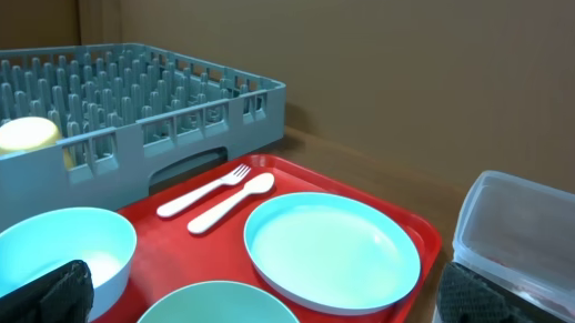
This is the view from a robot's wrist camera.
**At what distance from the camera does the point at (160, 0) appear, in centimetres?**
I'd say 85.0 centimetres.

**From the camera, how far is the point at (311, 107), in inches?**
Maybe 27.8 inches.

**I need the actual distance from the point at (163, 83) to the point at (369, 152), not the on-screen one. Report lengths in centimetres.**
Around 40.1 centimetres, point to point.

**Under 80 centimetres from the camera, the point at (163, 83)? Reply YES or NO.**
YES.

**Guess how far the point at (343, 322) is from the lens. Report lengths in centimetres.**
Looks like 32.1 centimetres.

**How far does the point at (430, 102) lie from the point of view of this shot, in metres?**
Estimated at 0.583 metres.

